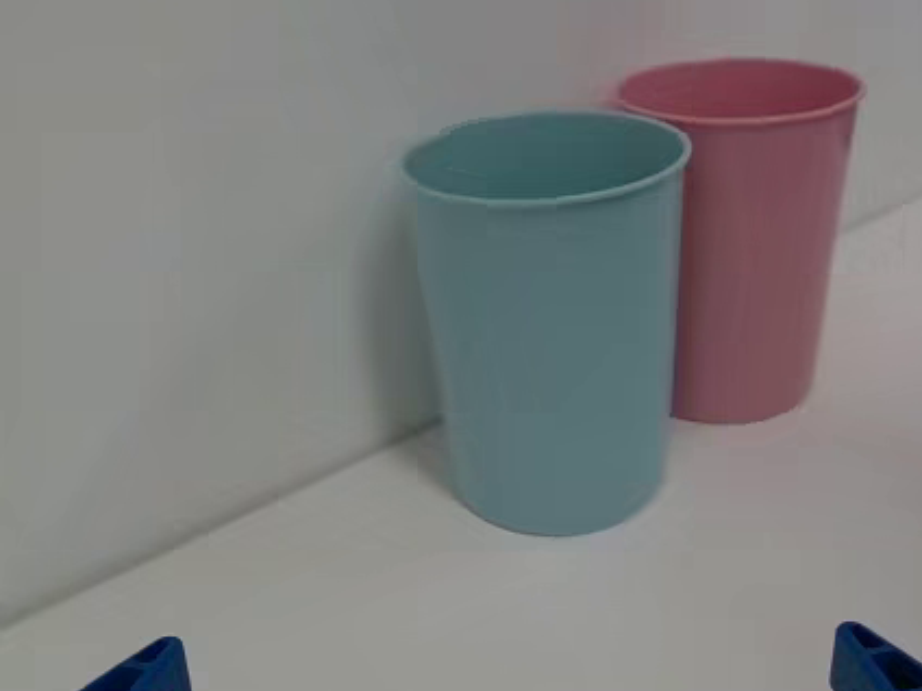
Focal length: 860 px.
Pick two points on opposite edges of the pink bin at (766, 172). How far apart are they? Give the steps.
Actual size ~ 27.0 cm
Edges: (740, 59), (740, 422)
Apparent size = 422 - 59 = 363 px
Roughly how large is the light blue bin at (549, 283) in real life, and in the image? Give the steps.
Actual size ~ 26.7 cm
Edges: (546, 114), (546, 533)
Apparent size = 533 - 114 = 419 px
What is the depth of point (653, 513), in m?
0.548
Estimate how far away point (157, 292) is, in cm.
48.3
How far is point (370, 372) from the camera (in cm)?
59.4
